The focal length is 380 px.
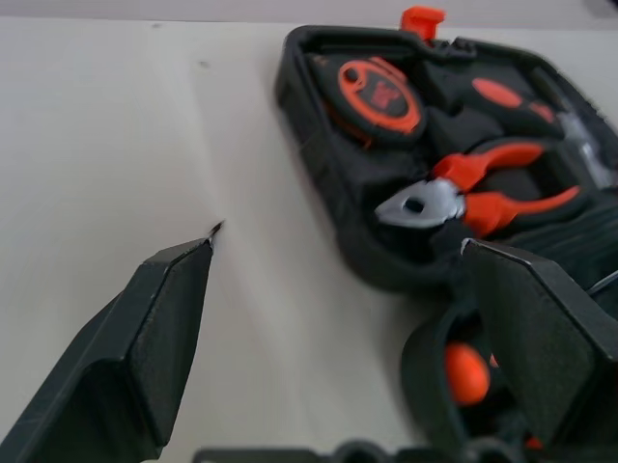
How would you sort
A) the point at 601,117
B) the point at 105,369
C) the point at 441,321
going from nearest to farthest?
the point at 105,369, the point at 441,321, the point at 601,117

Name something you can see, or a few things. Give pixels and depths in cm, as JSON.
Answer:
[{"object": "orange latch", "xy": [422, 19], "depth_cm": 22.7}]

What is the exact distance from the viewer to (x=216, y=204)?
6.03 inches

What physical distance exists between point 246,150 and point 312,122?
0.106 feet

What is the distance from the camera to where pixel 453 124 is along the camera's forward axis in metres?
0.200

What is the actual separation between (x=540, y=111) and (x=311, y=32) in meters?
0.148

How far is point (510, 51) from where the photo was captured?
262 millimetres

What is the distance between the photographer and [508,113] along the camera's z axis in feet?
0.717

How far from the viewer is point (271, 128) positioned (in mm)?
185

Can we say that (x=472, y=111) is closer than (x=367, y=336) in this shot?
No

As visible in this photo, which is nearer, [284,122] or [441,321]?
[441,321]

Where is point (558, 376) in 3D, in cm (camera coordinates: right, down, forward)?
(4.3, 2.5, 6.5)

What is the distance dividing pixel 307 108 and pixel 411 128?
0.051m

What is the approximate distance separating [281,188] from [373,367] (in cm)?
8.3

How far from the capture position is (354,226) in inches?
5.77

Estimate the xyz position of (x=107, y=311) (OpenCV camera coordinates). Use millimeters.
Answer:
(-35, 14, 66)

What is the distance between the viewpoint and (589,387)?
0.060m

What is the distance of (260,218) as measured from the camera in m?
0.157
